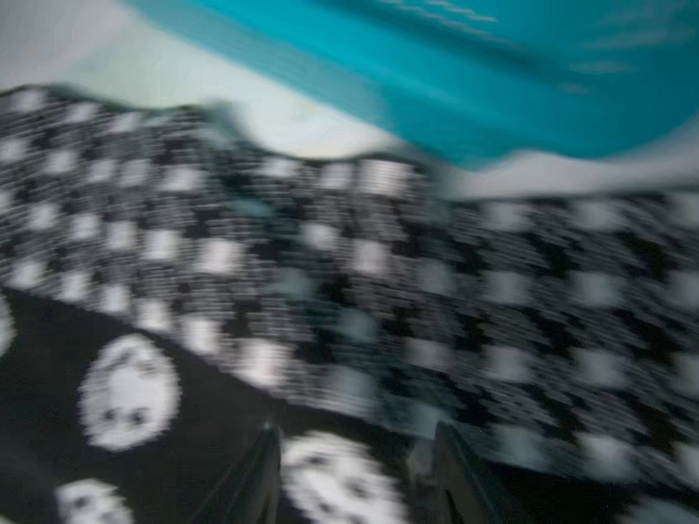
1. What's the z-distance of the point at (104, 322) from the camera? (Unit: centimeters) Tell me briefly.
Somewhere near 18.0 cm.
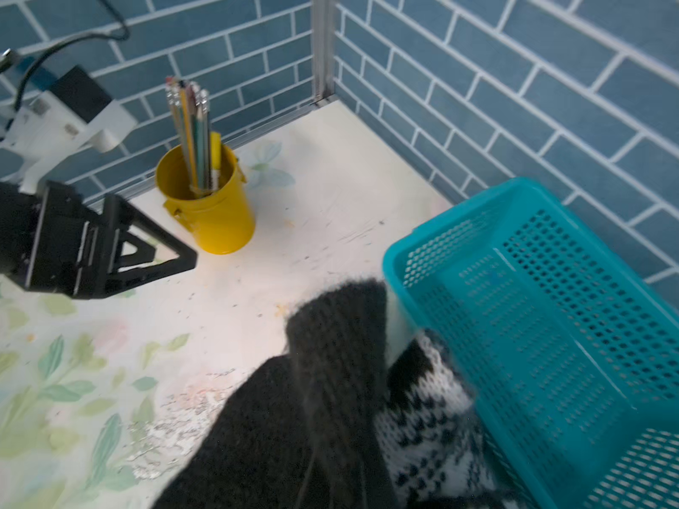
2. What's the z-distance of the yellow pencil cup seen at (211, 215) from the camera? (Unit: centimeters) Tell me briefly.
Somewhere near 36.8 cm.
